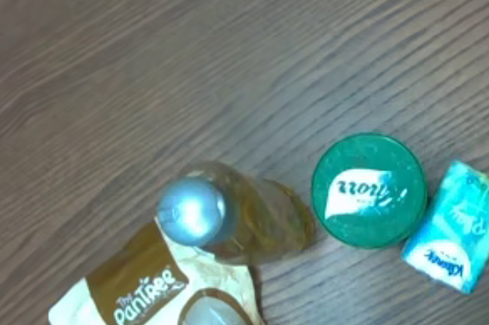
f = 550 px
If the teal wipes packet at x=452, y=243 and the green-lidded jar at x=370, y=190 are sorted by x with reverse=True, which ends up last, the teal wipes packet at x=452, y=243 or the green-lidded jar at x=370, y=190?
a: the teal wipes packet b: the green-lidded jar
b
Which of the two gets the smaller horizontal pixel coordinate, the teal wipes packet at x=452, y=243 or the green-lidded jar at x=370, y=190?
a: the green-lidded jar b: the teal wipes packet
a
